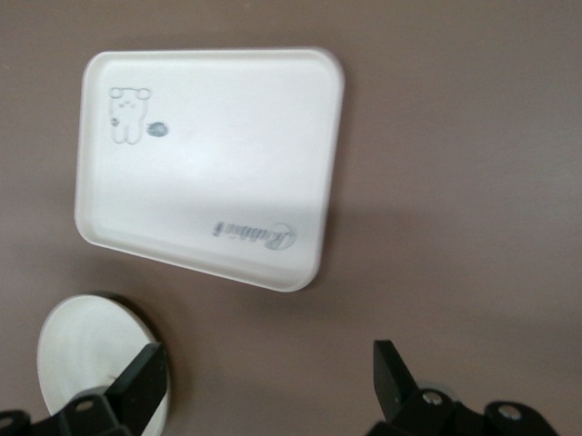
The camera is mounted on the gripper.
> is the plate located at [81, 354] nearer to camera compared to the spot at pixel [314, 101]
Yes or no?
no
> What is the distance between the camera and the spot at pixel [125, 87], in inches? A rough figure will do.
15 inches
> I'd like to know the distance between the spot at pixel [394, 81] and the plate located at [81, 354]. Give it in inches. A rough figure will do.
19 inches
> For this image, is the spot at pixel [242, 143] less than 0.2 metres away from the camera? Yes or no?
no
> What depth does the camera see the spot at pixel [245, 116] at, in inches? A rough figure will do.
13 inches
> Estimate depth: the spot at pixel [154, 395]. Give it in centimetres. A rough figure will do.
14 centimetres
